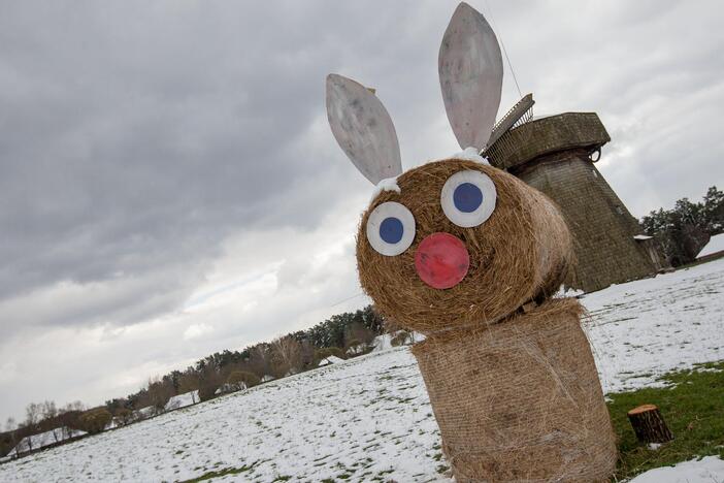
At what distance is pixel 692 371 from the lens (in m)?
5.59

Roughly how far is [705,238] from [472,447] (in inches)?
2122

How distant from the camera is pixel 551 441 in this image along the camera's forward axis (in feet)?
10.8

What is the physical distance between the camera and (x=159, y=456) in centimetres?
1134

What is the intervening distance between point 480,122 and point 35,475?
17806mm

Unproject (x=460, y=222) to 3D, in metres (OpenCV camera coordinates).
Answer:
(0.76, -0.15, 3.48)

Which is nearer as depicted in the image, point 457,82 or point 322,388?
point 457,82

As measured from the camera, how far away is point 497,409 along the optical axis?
134 inches

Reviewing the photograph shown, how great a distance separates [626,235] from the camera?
2281cm

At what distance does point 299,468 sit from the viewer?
6.40m

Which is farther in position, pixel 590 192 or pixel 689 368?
pixel 590 192

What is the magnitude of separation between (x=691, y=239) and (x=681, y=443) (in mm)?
49277

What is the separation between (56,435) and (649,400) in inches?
2051

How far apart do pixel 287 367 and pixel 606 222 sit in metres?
33.4

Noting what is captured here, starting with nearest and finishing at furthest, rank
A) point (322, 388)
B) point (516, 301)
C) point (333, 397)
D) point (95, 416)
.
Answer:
1. point (516, 301)
2. point (333, 397)
3. point (322, 388)
4. point (95, 416)

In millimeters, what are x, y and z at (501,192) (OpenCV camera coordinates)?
(1047, -367, 3402)

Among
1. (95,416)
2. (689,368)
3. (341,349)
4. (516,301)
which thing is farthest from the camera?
(341,349)

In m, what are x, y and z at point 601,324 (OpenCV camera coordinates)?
(5.99, 2.07, 11.34)

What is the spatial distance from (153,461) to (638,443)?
10710 mm

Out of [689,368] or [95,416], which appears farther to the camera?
[95,416]

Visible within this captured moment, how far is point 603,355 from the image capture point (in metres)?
7.86

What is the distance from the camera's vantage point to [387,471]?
5.02 m

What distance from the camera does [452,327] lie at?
3498 mm
